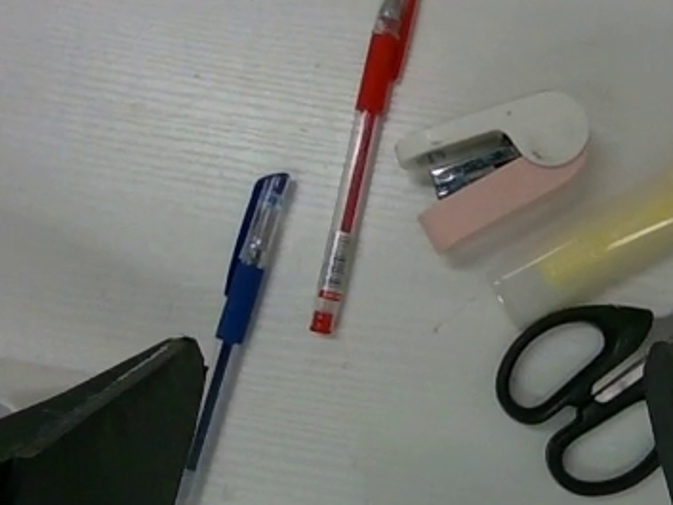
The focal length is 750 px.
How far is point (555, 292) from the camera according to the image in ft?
0.851

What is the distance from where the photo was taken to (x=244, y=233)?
0.926 feet

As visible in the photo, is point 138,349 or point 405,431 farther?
point 138,349

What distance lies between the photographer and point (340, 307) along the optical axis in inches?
10.96

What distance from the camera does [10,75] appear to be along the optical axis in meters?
0.316

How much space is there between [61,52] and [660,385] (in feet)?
0.877

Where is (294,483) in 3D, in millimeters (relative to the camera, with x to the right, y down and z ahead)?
(-15, 84, 276)

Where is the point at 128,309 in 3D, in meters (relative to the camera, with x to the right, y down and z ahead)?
(-0.078, 0.022, 0.296)

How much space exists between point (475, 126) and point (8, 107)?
18.9 centimetres

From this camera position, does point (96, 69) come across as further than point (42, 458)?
Yes

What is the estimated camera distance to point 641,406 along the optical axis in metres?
0.253

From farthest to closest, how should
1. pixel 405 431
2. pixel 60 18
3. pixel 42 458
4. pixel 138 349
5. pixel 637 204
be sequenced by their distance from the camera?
pixel 60 18 → pixel 138 349 → pixel 405 431 → pixel 637 204 → pixel 42 458

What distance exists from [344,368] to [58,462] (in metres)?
0.183

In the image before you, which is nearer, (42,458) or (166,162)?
(42,458)

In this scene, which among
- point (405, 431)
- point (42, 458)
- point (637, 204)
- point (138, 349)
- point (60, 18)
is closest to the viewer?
point (42, 458)

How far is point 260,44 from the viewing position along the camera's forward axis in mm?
295

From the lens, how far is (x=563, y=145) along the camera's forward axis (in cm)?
24.3

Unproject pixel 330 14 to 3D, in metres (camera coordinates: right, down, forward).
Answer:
(-0.002, -0.092, 0.290)

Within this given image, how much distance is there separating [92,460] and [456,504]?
183mm

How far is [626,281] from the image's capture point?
0.258 meters

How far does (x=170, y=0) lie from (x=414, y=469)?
204mm

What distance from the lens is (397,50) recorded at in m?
0.280

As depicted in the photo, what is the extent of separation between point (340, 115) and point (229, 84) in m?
0.046
